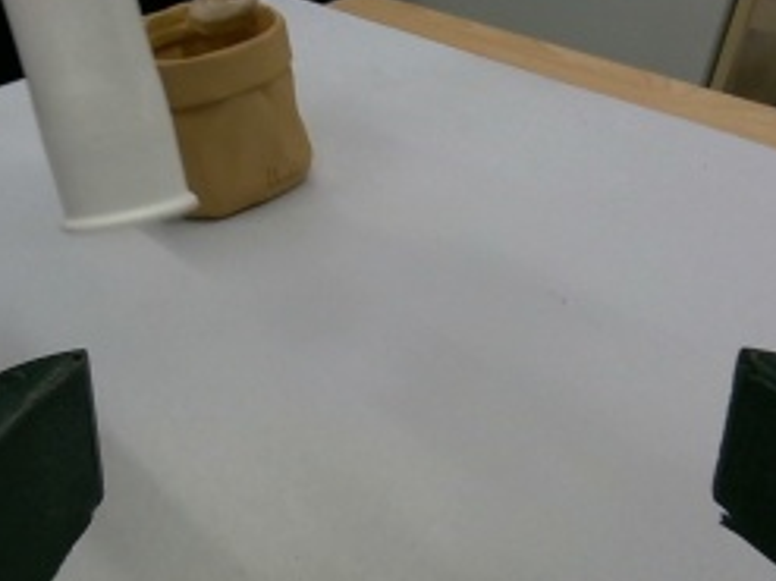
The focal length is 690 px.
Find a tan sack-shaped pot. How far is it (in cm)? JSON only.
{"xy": [224, 70], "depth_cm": 27.3}
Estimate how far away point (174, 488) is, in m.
0.211
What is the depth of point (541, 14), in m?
1.454
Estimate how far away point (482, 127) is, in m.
0.376
